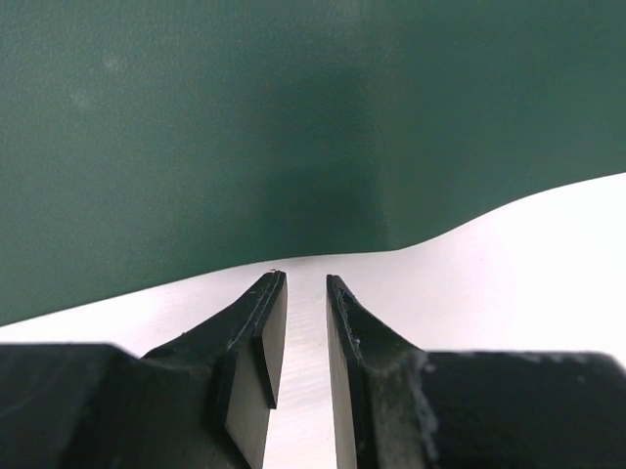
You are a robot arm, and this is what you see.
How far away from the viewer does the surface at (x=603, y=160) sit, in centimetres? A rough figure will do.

20

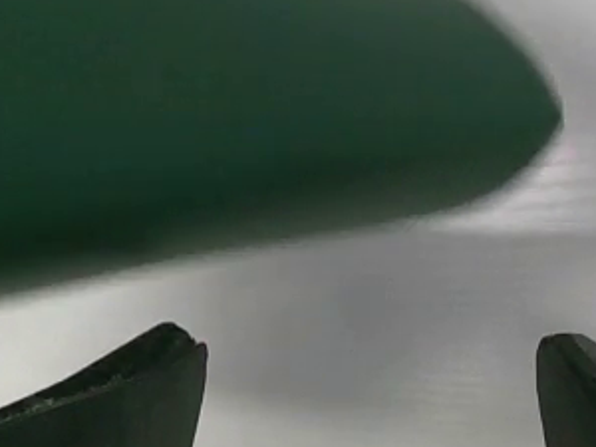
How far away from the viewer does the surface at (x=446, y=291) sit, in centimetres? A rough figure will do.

29

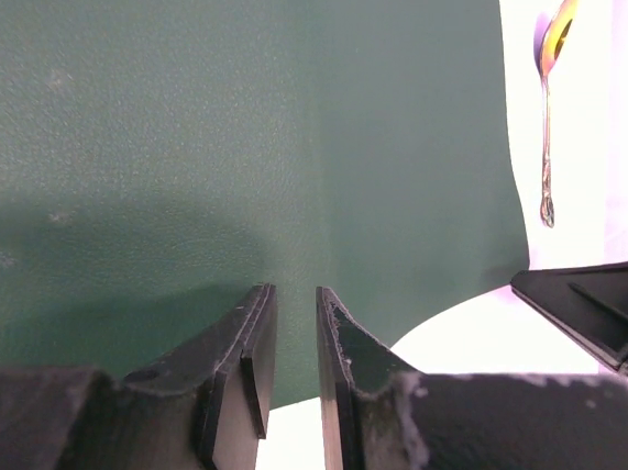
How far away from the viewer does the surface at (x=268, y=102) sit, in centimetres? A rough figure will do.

19

